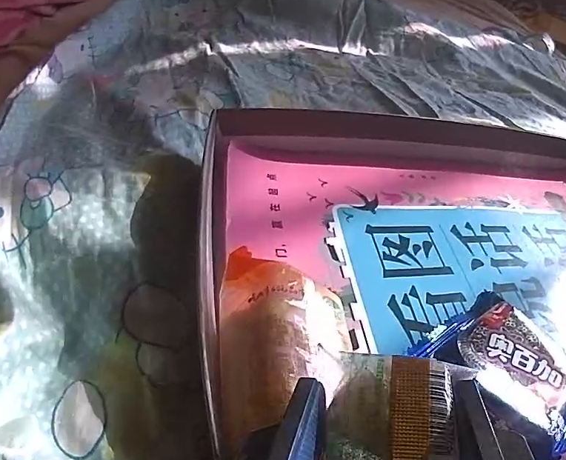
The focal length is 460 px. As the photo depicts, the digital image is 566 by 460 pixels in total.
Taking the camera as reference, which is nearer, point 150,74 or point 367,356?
point 367,356

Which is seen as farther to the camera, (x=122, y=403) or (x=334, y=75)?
(x=334, y=75)

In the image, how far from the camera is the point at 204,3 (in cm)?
50.9

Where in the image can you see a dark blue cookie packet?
(519,360)

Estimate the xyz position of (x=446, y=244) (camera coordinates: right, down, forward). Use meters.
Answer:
(0.086, 0.007, 0.232)

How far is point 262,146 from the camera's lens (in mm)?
271

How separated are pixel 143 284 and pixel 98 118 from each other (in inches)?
6.63

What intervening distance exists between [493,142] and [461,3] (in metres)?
0.796

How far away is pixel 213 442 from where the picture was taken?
116mm

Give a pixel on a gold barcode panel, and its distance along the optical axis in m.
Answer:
(412, 419), 0.106 m

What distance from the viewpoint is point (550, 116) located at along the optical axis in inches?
17.01

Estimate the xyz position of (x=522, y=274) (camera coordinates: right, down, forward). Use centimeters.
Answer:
(12.6, 2.2, 21.8)

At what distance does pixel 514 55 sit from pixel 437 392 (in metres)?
0.609

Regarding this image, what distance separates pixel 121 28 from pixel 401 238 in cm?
39.1

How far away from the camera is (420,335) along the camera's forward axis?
186 mm

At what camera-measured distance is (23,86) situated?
12.33 inches

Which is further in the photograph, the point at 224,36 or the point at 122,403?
the point at 224,36

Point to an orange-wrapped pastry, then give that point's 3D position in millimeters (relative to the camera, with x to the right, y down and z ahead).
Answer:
(275, 338), at (-3, 35, 145)

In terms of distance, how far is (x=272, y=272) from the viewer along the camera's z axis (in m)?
0.167

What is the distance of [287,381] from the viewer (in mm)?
132
